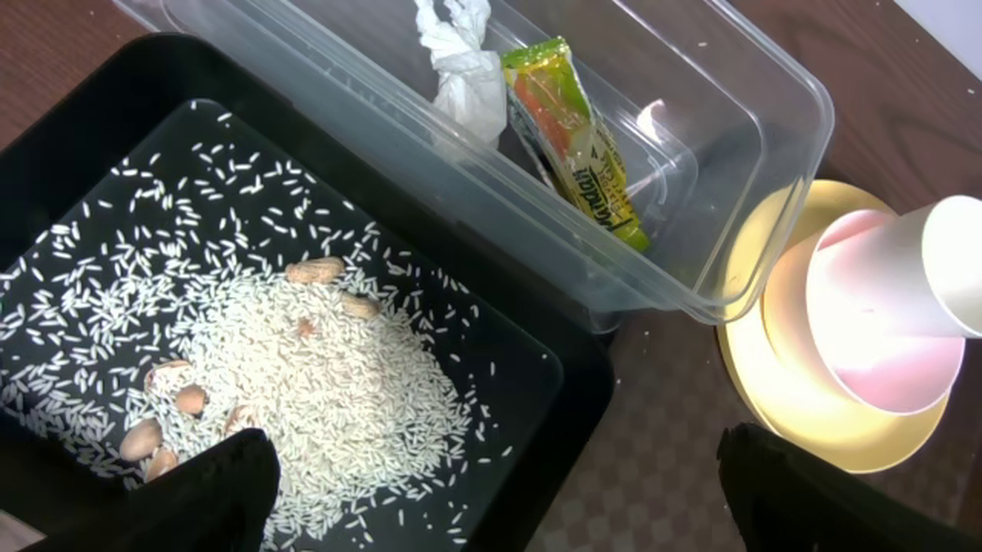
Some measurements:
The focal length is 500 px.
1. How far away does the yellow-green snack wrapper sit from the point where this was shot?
~0.278 m
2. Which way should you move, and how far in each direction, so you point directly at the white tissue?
0.012 m left and 0.042 m up
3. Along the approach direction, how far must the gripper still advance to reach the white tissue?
~0.195 m
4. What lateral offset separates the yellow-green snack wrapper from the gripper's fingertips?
0.040 m right
